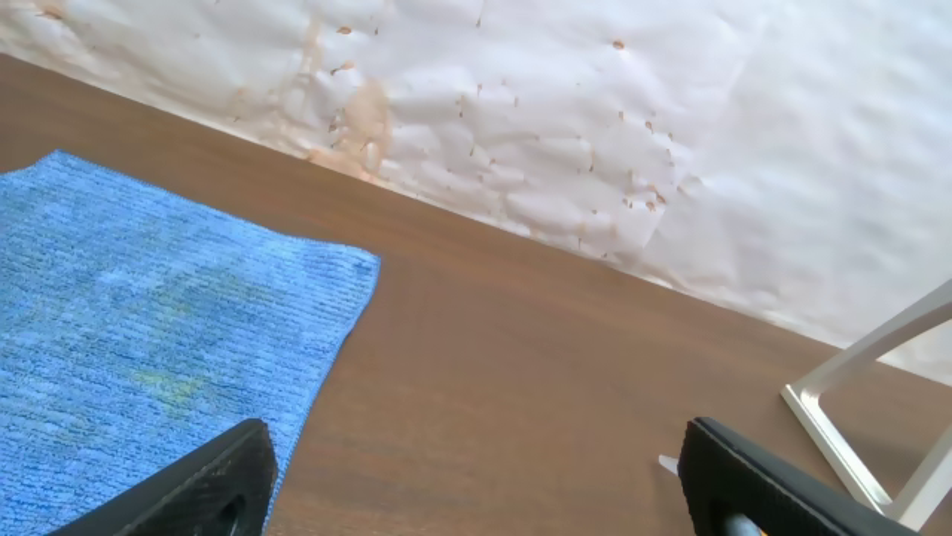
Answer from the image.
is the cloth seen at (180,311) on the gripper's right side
No.
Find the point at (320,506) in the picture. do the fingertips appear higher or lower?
Higher.
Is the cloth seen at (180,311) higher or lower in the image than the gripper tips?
Higher.
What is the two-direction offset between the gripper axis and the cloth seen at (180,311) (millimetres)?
204 left, 95 down
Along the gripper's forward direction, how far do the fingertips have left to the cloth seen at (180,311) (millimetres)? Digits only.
192
